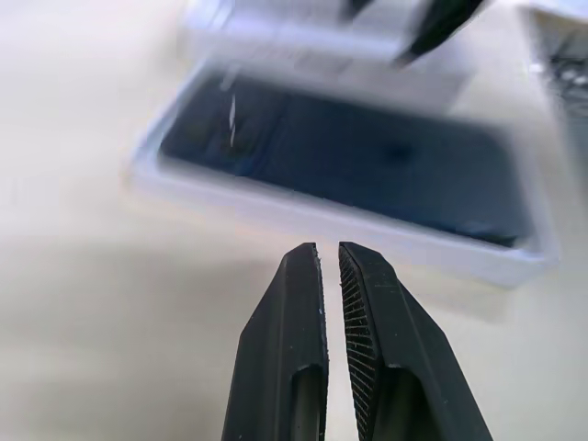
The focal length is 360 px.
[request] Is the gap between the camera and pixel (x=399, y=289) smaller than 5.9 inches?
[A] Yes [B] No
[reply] [A]
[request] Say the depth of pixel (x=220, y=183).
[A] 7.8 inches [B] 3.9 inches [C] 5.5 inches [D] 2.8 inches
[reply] [C]
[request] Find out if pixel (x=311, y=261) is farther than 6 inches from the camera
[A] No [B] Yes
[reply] [A]
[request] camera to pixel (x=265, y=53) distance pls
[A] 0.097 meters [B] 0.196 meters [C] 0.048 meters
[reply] [B]
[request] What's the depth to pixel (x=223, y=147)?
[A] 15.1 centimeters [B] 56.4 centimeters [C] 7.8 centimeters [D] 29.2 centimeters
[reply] [A]
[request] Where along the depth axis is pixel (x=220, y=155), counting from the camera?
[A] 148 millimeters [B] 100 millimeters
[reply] [A]
